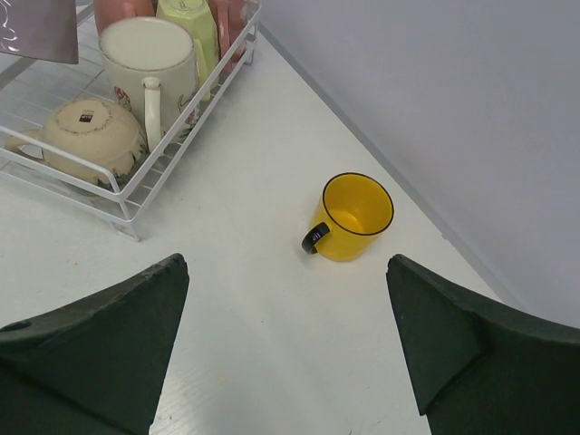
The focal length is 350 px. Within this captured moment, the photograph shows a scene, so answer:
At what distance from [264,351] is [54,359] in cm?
35.1

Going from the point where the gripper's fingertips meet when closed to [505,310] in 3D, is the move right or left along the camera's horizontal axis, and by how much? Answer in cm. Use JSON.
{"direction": "right", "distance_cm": 5.5}

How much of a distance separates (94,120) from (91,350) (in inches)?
13.07

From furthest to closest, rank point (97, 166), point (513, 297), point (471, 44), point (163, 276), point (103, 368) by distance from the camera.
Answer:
point (513, 297)
point (471, 44)
point (97, 166)
point (163, 276)
point (103, 368)

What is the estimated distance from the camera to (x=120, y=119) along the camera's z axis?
14.04 inches

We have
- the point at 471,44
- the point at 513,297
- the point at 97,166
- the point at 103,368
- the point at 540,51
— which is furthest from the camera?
the point at 513,297

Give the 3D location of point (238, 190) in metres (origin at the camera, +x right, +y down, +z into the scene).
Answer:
(-0.074, -0.041, 0.496)

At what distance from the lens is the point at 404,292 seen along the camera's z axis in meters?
0.129

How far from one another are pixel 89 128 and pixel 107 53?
0.090 meters

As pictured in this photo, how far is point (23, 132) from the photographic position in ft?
1.141

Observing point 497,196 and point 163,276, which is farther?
point 497,196

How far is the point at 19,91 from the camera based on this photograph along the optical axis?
51.2cm

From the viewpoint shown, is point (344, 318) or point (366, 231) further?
point (366, 231)

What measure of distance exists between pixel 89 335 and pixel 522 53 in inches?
18.27

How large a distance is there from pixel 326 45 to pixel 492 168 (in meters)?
0.344

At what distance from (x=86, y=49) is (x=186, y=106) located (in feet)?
0.987

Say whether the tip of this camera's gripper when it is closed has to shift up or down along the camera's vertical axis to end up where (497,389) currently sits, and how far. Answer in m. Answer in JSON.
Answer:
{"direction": "down", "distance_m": 0.017}

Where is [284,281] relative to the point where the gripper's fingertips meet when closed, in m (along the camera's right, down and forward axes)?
(-0.008, 0.059, 0.292)

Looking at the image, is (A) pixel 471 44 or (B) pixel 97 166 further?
(A) pixel 471 44

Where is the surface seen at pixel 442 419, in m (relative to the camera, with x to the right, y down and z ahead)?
(0.042, 0.055, 0.097)

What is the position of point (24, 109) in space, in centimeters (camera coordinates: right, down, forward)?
(-38.1, -15.8, 49.8)

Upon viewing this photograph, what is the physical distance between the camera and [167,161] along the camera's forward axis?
463 mm

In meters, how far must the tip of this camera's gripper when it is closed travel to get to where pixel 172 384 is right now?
0.287

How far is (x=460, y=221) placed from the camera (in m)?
0.530

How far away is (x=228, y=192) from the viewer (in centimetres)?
49.2

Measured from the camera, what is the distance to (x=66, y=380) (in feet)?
0.226

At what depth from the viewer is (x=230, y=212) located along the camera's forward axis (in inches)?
18.78
